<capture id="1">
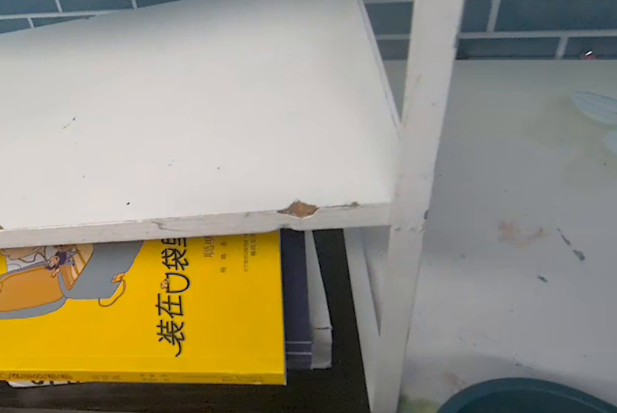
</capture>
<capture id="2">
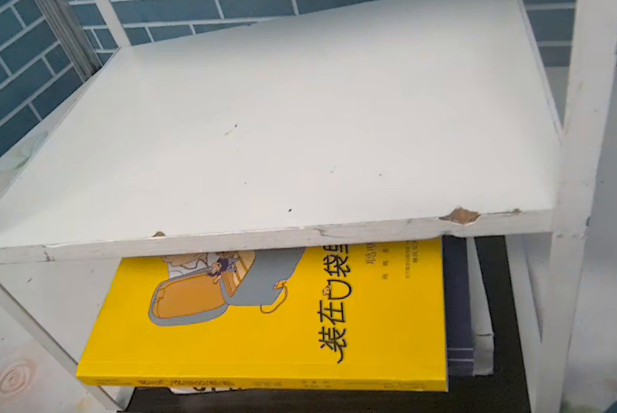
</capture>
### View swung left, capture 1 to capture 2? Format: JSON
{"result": "yes"}

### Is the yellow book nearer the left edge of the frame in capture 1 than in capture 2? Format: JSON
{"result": "yes"}

